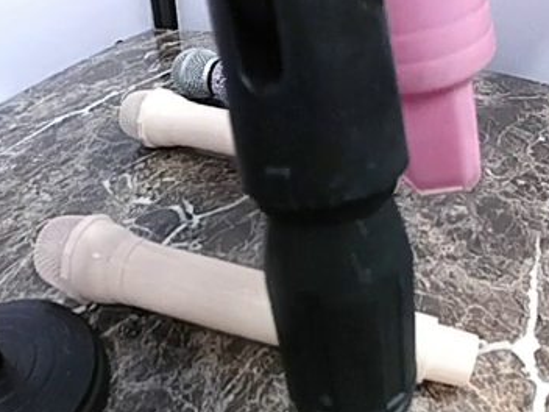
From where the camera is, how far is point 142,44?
71.1cm

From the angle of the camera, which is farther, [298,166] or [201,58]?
[201,58]

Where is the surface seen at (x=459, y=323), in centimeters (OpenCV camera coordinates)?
(9.6, 5.9, 26.1)

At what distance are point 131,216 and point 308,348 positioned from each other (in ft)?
0.960

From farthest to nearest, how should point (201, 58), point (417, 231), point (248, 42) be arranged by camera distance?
1. point (201, 58)
2. point (417, 231)
3. point (248, 42)

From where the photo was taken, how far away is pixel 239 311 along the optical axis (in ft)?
0.798

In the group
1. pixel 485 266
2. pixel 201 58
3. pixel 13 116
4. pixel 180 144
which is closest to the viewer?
pixel 485 266

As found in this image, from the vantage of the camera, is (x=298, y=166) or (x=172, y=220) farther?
(x=172, y=220)

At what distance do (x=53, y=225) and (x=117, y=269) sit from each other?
2.03 inches

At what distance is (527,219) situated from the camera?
0.335m

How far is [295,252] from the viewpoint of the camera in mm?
79

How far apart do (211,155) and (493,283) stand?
23.7 centimetres

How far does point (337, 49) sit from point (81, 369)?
0.692 feet

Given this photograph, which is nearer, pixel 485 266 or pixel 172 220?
pixel 485 266

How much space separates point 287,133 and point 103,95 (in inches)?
20.99

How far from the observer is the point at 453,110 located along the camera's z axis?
0.356ft

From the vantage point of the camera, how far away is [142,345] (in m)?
0.261

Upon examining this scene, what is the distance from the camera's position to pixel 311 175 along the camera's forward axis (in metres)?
0.072

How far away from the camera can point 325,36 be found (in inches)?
2.57

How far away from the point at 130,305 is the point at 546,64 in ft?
1.889

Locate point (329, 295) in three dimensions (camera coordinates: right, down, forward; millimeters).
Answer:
(8, 13, 79)

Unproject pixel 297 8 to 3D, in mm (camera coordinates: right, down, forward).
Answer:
(3, -25, 64)

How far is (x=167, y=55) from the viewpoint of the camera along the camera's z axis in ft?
2.166
